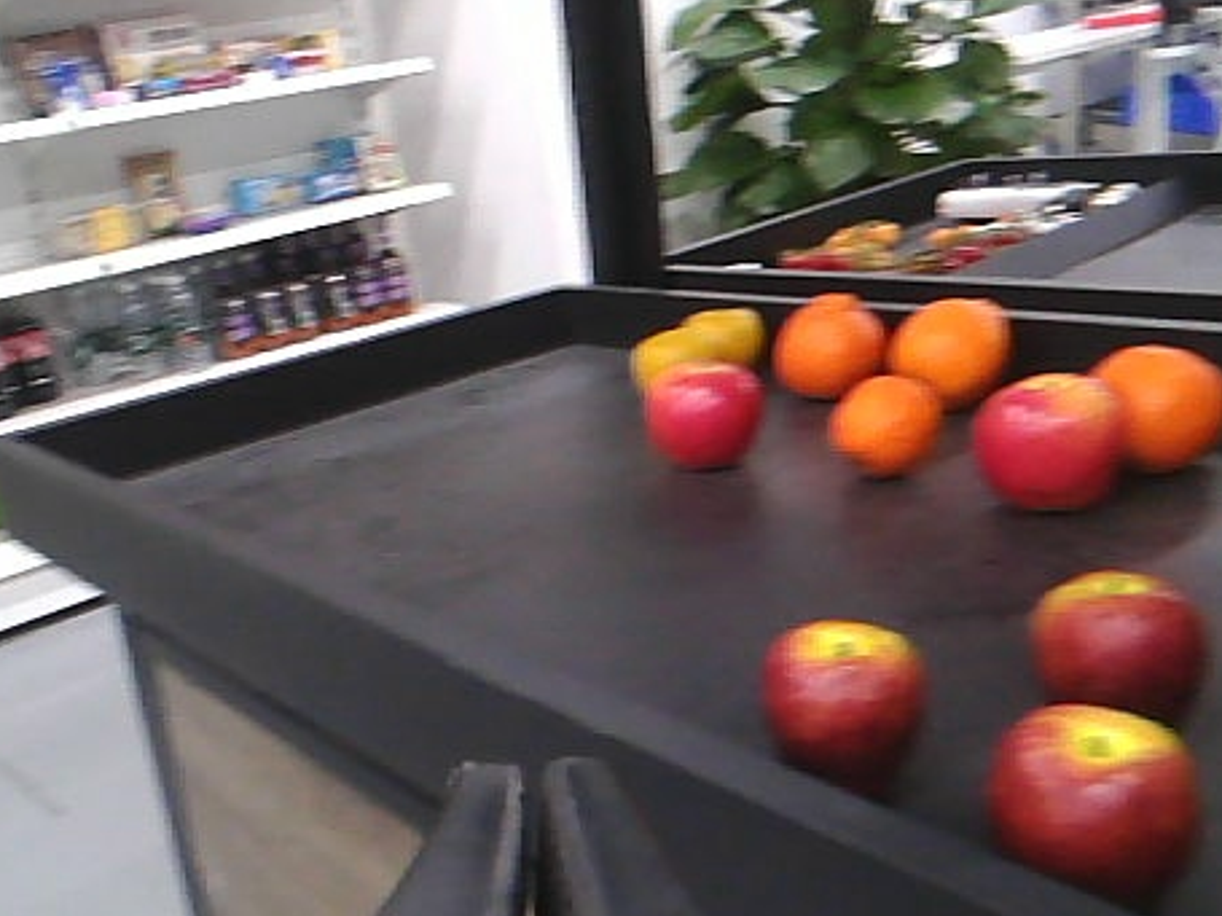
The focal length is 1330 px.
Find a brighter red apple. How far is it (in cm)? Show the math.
Location: (1051, 431)
Opposite edges: (1048, 374), (1048, 509)
Apparent span = 509 - 374 = 135 px
Actual span ~ 9.2 cm
Depth = focal length * actual span / apparent span = 1330 * 9.2 / 135 = 90.6 cm
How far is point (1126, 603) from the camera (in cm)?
60.5
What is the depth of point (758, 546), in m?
0.942
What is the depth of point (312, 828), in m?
1.095
